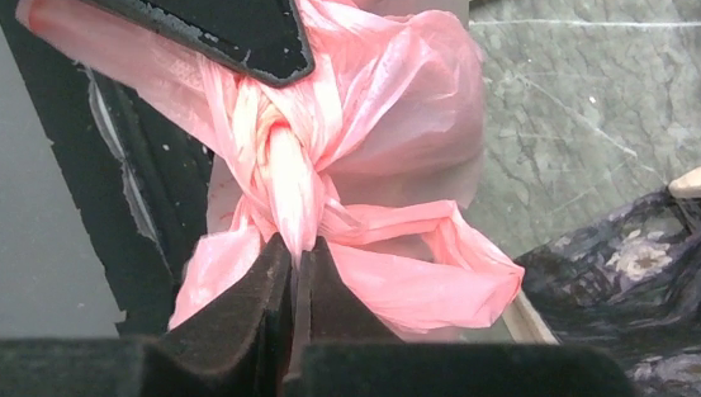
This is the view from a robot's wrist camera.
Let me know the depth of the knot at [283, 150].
13.9 cm

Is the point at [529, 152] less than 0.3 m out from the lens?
No

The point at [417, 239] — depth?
16.6 cm

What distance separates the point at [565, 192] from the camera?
37.9 cm

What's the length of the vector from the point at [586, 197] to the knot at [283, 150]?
29.7 cm

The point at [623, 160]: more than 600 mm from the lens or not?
No

